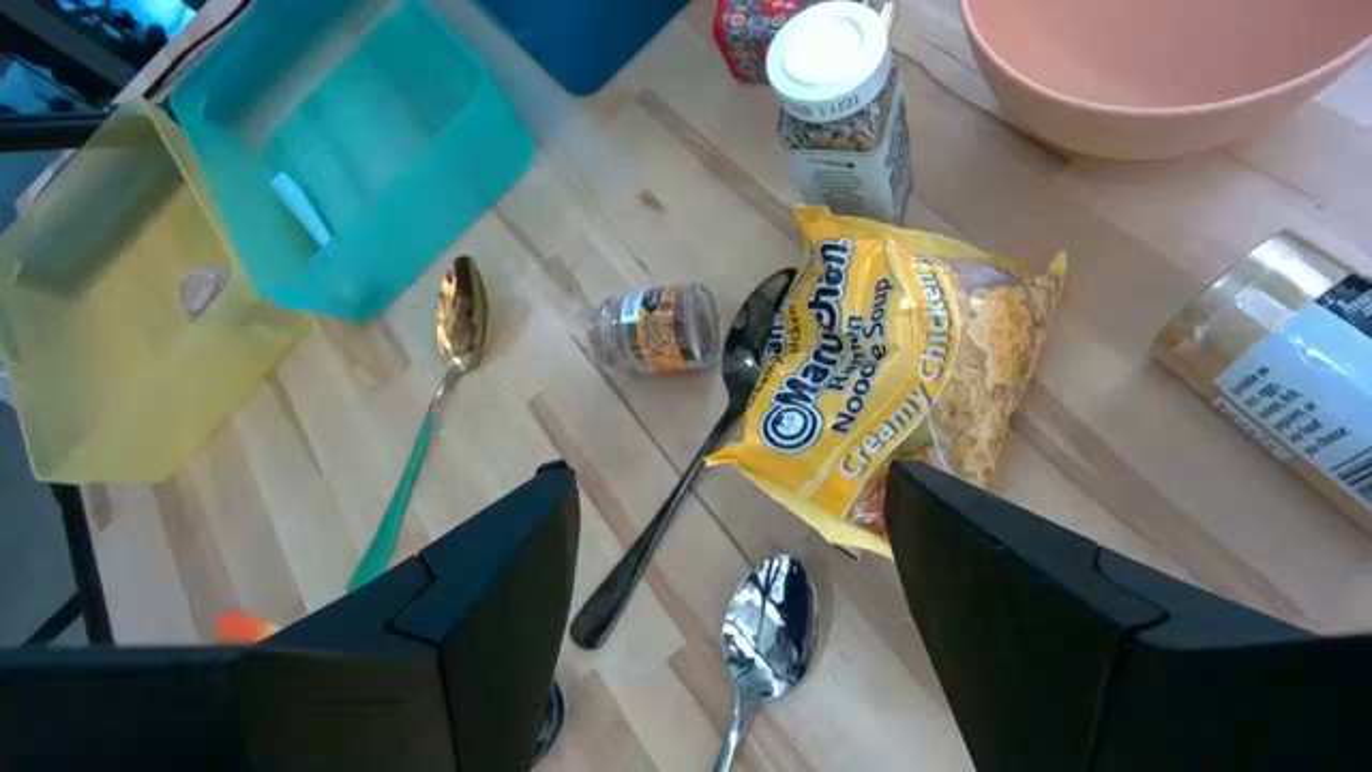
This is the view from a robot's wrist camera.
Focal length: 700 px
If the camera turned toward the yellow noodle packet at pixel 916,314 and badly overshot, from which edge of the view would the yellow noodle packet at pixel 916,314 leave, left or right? left
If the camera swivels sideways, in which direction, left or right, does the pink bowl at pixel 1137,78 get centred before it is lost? right
